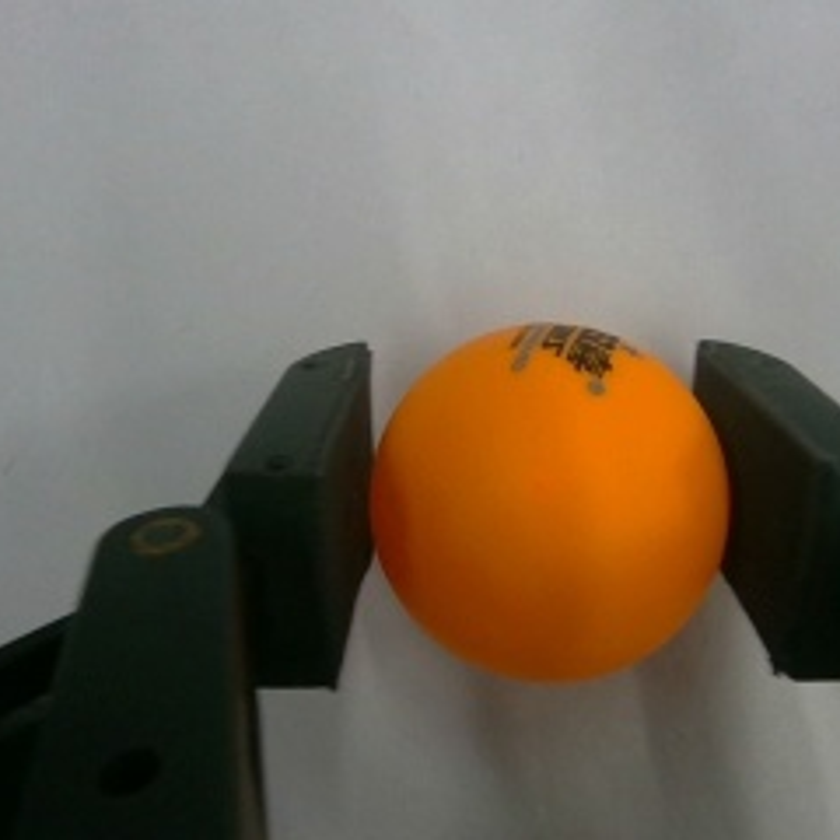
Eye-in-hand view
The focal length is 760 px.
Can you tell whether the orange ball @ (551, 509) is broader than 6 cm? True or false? false
